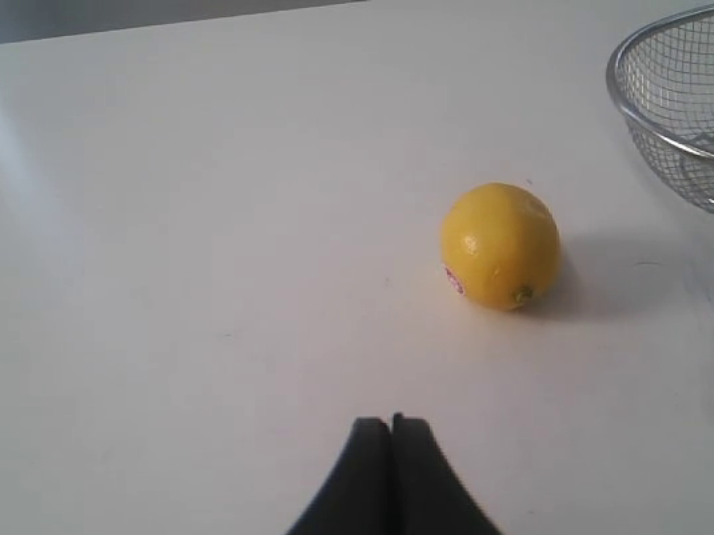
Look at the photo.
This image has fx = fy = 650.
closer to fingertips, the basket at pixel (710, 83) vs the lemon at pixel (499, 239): The lemon.
